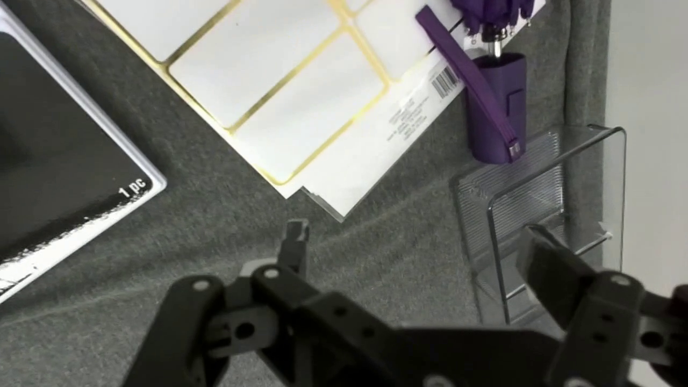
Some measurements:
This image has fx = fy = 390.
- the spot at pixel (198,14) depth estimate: 22 cm
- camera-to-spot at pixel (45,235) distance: 22 cm
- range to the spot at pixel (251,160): 26 cm
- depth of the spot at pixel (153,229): 26 cm
